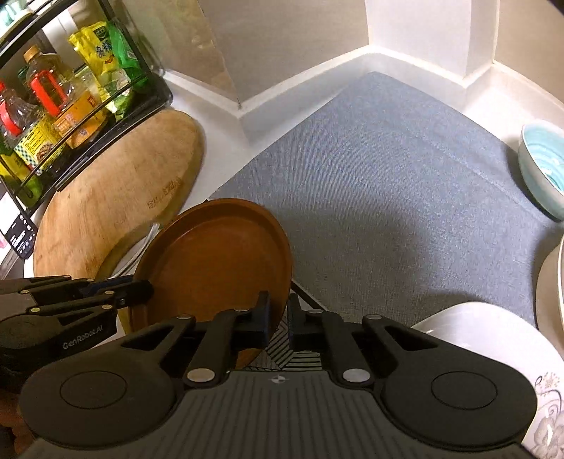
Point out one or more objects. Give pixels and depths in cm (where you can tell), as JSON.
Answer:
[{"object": "white floral-printed plate", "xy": [494, 339], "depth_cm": 11.6}, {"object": "glossy pale blue bowl", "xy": [545, 166]}, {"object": "grey textured mat", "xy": [388, 198], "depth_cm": 21.9}]

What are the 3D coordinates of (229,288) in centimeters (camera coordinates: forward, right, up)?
(16.9, -3.4, -3.3)

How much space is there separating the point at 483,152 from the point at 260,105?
0.257 m

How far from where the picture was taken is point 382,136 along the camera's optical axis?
0.827 feet

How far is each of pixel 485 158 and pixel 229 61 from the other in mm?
291

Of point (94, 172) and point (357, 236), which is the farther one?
point (94, 172)

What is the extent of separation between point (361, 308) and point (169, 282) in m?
0.146

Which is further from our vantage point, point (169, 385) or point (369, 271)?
point (369, 271)

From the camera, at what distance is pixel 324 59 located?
10.90 inches

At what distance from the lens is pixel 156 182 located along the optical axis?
0.290 meters

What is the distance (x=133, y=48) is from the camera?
31.9 centimetres

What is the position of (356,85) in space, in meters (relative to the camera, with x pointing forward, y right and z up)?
(0.294, 0.099, 0.202)

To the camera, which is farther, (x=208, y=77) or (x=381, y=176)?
(x=208, y=77)

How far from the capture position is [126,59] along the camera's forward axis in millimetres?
324

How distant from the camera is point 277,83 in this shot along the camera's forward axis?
268 mm

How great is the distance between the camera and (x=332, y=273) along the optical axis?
199mm

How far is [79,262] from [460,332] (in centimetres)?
39.2

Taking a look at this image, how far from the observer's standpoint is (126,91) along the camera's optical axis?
39.3 cm
